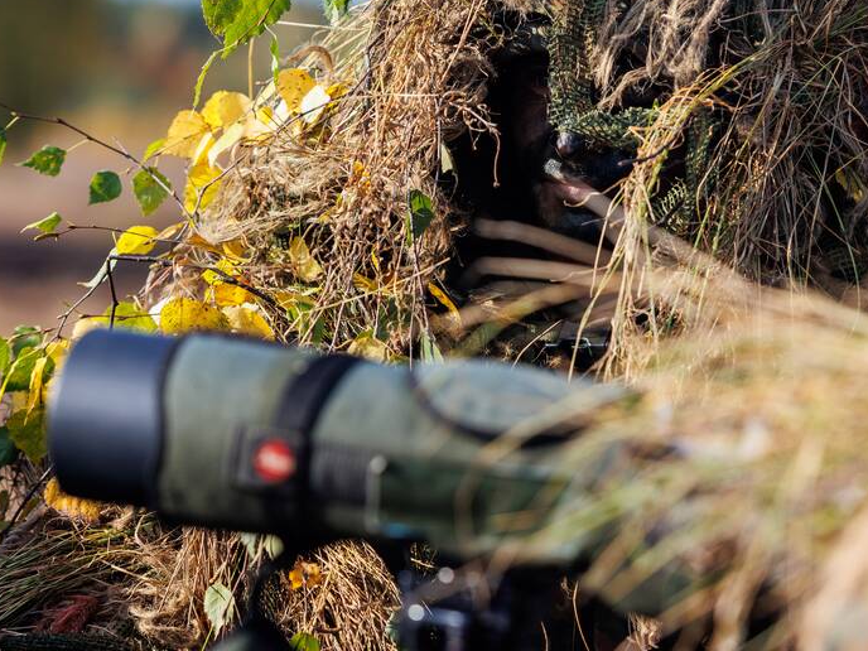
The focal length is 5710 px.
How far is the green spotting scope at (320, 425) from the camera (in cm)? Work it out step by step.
Opposite edges: (45, 415), (555, 465)
True span ≈ 27.9 cm
Apparent span = √((555 − 45)² + (465 − 415)²) = 512 px
Distance = focal length × true span ÷ apparent span = 5710 × 27.9 ÷ 512 = 311.2 cm
